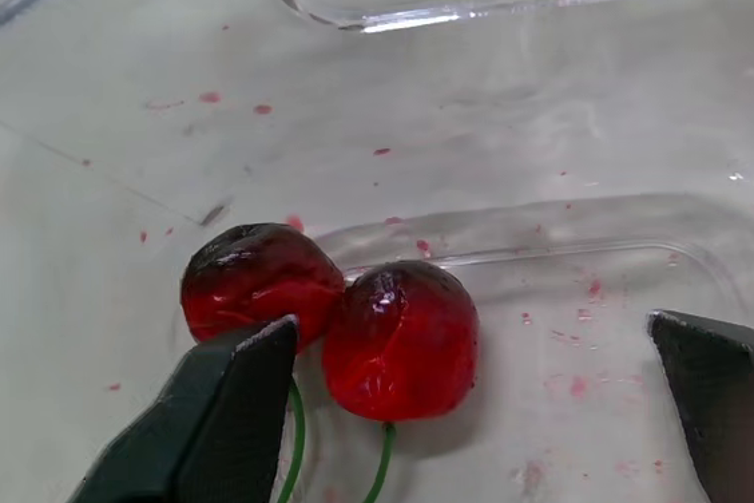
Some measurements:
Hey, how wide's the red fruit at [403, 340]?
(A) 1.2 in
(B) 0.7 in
(A) 1.2 in
